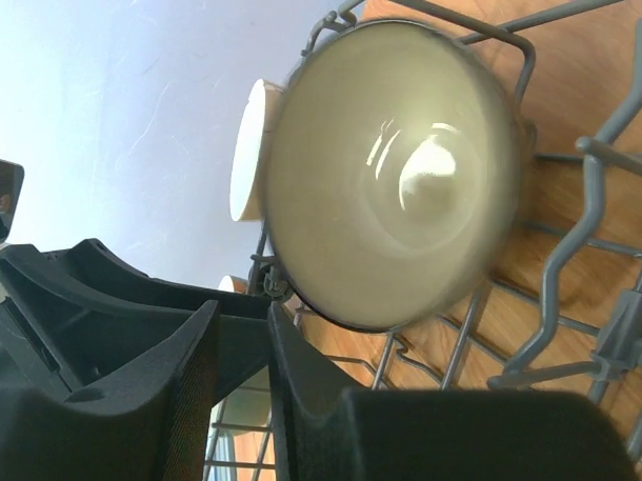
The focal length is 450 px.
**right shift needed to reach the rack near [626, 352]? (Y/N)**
Y.

